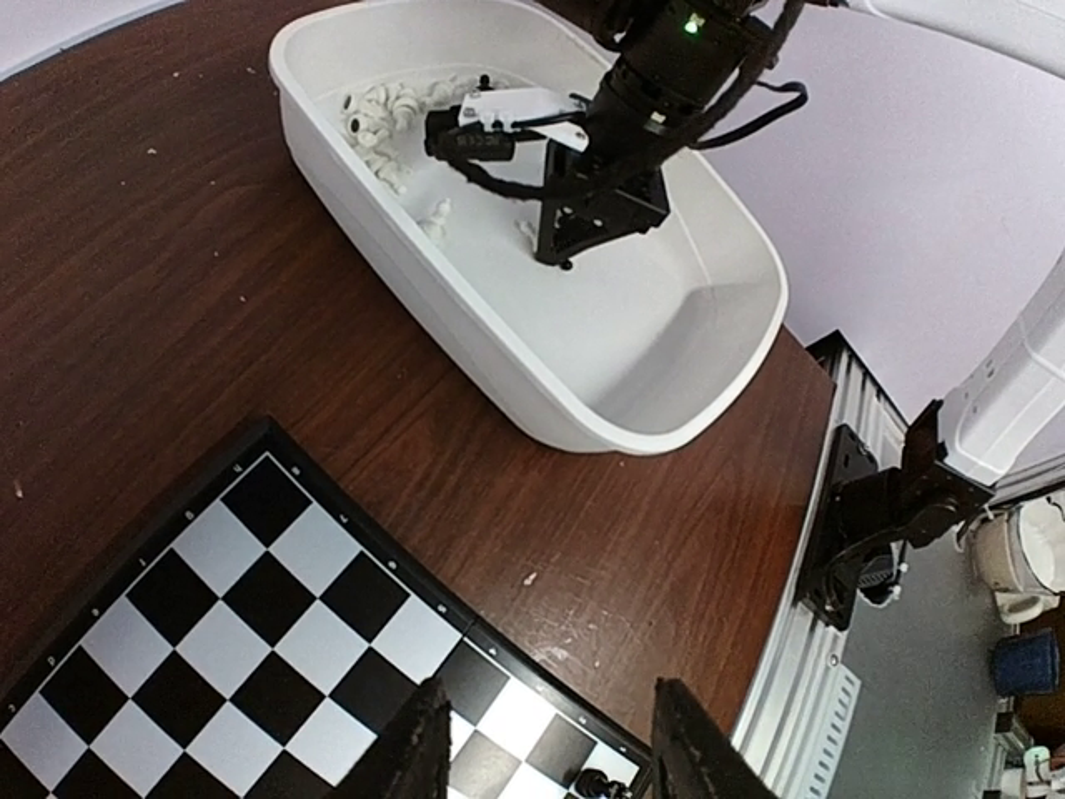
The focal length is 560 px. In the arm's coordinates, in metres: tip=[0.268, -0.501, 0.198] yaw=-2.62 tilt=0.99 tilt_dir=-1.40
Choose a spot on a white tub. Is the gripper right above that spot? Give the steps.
White tub: pixel (626, 350)
Where the gripper would land: (380, 684)
Gap right in the image ≈ 0.148 m
Gap up in the image ≈ 0.226 m
Image right, in the arm's axes = (cos(yaw), sin(yaw)) = (cos(-2.62), sin(-2.62)) = (-0.867, -0.498)
Image up, in the arm's axes = (-sin(yaw), cos(yaw)) = (0.498, -0.867)
Move = gap right × image right + gap up × image up = 0.148 × (-0.867, -0.498) + 0.226 × (0.498, -0.867) = (-0.016, -0.270) m
New position = tip + move = (0.268, -0.501) + (-0.016, -0.270) = (0.252, -0.771) m
Distance to move = √((-0.016)² + (-0.270)²) = 0.270 m
Lined up (within 0.02 m)? 0.270 ≥ 0.02, so no
